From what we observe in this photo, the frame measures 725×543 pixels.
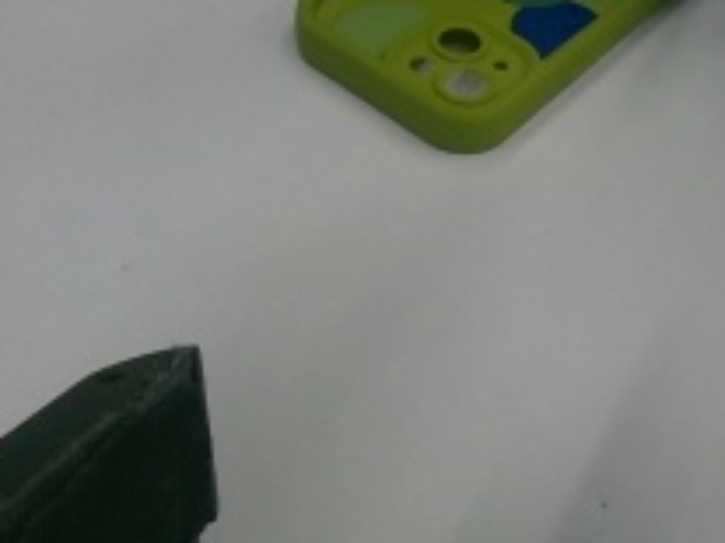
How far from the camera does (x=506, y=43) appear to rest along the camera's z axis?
224mm

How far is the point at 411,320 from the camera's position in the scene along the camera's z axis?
182 mm

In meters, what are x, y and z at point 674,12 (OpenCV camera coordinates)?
(0.105, -0.088, 0.248)

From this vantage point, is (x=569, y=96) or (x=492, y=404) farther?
(x=569, y=96)

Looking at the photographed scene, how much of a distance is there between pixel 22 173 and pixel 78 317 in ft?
0.16

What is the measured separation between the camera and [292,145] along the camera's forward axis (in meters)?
0.22

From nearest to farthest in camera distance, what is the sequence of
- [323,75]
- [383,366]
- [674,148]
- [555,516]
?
[555,516] → [383,366] → [674,148] → [323,75]

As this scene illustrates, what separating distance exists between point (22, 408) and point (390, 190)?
0.10m

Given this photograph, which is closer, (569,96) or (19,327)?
(19,327)

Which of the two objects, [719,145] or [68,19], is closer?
[719,145]

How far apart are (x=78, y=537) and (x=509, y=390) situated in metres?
0.12

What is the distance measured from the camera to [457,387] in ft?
0.56

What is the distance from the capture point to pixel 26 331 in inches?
7.35

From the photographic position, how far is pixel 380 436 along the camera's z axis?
166 mm

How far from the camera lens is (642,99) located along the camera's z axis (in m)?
0.22

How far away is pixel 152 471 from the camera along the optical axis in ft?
0.26

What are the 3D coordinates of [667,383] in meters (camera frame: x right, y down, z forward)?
(0.071, 0.026, 0.168)

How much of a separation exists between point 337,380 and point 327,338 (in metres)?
0.01

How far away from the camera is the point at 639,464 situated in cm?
15.7

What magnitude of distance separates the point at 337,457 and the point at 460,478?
0.03 meters

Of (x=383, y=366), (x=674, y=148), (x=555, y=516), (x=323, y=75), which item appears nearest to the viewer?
(x=555, y=516)

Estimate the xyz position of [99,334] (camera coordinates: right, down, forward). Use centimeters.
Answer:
(-5.8, 1.5, 18.5)
